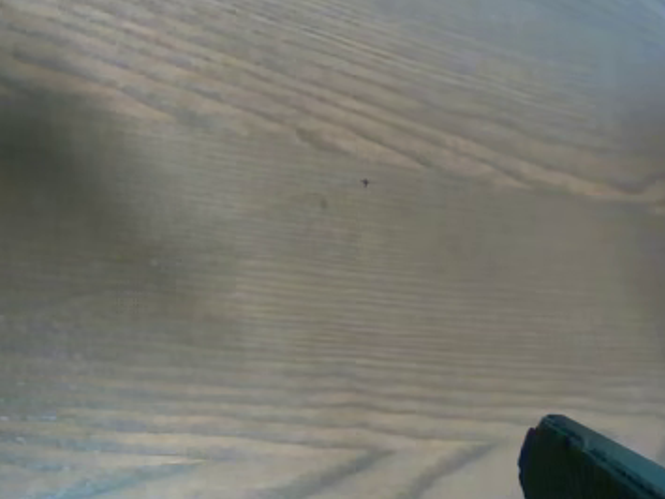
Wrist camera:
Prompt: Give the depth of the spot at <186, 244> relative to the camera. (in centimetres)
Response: It's 31.7 centimetres away.

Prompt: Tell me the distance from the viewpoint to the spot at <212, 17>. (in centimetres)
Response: It's about 37.0 centimetres away.

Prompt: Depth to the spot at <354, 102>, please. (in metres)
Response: Close to 0.415 metres.

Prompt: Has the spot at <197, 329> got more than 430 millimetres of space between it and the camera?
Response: No.

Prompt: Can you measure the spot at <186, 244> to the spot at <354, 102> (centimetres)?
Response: I'd say 16.6 centimetres.

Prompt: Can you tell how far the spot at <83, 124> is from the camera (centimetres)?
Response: Around 30.3 centimetres.

